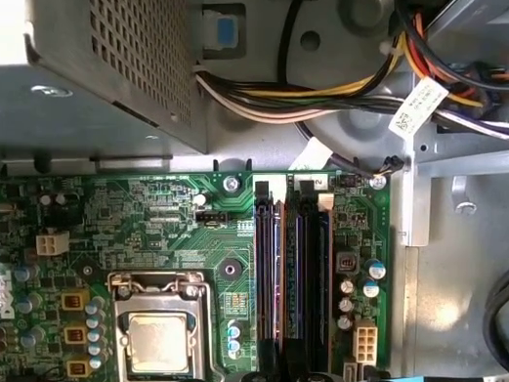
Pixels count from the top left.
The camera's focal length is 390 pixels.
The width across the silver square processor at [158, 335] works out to 30 millimetres.
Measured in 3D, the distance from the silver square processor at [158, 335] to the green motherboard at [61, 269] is 62 millimetres.
